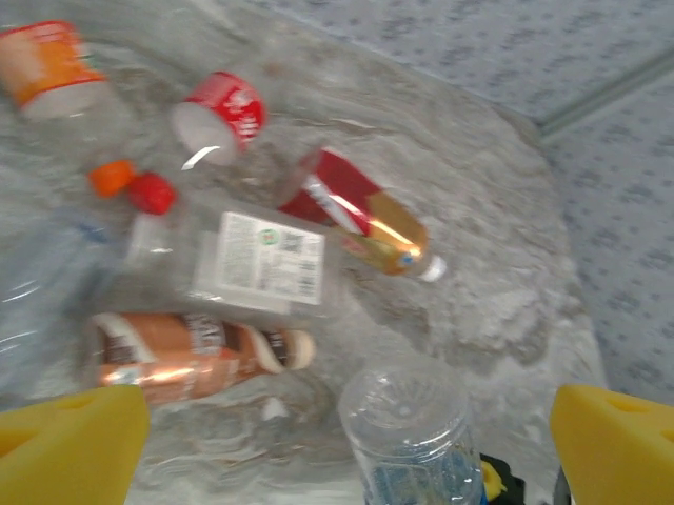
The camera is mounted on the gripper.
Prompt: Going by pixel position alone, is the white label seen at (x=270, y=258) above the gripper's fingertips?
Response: yes

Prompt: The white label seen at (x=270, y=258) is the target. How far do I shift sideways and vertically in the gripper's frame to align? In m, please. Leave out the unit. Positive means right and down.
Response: [-0.059, 0.069]

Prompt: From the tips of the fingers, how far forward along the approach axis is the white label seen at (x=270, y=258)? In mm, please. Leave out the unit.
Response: 215

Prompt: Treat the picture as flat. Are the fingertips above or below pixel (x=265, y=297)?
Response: below

